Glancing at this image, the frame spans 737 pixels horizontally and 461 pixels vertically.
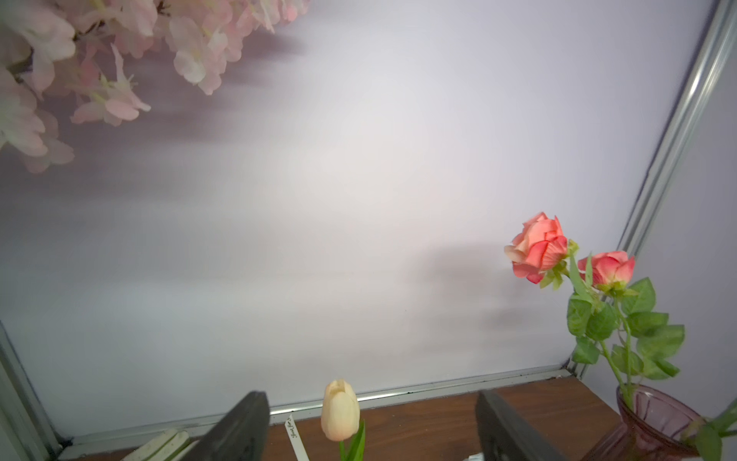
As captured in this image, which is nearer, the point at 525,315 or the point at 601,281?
the point at 601,281

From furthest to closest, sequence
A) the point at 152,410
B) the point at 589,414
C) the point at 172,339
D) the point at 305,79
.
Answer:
the point at 589,414 → the point at 152,410 → the point at 172,339 → the point at 305,79

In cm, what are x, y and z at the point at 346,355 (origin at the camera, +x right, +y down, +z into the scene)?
(-4.6, 21.0, 54.4)

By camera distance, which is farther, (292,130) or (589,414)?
(589,414)

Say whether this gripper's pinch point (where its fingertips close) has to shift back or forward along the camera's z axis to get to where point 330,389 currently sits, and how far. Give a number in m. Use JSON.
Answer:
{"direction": "forward", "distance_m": 0.128}

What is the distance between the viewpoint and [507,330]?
0.622m

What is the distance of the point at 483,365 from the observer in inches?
25.41

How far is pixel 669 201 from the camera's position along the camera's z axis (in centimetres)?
55.1

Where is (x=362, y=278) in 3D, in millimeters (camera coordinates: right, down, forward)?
(-11, 53, 487)

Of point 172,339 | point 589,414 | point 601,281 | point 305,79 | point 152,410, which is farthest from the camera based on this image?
point 589,414

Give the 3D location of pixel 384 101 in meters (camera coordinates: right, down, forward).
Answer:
(0.023, -0.206, 0.385)

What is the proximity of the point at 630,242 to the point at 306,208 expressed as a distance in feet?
2.408

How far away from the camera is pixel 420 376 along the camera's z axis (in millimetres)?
611

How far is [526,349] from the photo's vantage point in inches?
25.94

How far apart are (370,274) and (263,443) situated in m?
0.396

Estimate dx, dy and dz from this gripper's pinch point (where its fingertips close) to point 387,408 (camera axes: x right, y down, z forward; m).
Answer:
(0.040, 0.272, 0.465)

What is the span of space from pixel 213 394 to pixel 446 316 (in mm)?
494

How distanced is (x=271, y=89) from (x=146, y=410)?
578 mm

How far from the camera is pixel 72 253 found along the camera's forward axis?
368 millimetres

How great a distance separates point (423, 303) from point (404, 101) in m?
0.353

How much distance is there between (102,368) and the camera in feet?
1.438

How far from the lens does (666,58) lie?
1.563 feet

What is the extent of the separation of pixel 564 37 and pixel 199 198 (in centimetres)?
61.7

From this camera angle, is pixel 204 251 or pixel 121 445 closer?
pixel 204 251

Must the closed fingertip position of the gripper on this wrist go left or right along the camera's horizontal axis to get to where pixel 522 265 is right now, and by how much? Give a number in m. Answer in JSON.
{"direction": "right", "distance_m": 0.198}

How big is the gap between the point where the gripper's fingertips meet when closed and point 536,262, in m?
0.303

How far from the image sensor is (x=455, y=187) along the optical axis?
1.523ft
